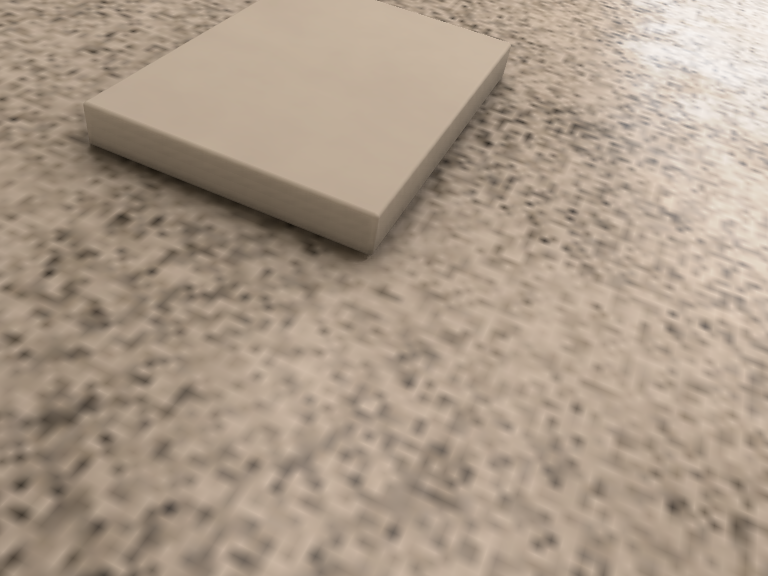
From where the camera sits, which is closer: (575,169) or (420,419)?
(420,419)

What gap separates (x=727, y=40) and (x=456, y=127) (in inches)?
10.76

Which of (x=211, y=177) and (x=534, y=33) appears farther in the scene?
(x=534, y=33)

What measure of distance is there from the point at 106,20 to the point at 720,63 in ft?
1.216

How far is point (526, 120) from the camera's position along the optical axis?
35.8 cm

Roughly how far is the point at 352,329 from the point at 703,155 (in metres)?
0.227

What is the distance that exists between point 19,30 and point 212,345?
233mm

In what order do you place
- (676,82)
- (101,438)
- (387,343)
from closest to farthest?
1. (101,438)
2. (387,343)
3. (676,82)

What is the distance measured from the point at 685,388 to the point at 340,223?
0.440 feet

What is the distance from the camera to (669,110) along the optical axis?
0.389 meters

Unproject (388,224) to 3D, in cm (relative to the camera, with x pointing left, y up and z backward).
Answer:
(-0.2, 2.4, -27.0)

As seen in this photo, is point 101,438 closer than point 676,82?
Yes

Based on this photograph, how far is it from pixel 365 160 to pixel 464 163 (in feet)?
0.209

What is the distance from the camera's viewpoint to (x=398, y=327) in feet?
0.789

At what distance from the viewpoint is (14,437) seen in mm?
190

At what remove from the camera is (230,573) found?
0.172 metres

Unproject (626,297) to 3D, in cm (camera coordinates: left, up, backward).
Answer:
(-9.3, -0.4, -26.9)

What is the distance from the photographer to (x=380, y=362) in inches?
8.97

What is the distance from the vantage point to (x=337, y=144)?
28.1 centimetres

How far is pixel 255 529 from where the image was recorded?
0.181 m

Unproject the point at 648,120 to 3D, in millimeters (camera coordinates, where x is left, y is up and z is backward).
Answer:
(-143, 90, -377)

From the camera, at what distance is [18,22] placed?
1.170 ft

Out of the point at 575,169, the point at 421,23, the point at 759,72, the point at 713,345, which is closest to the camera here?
the point at 713,345
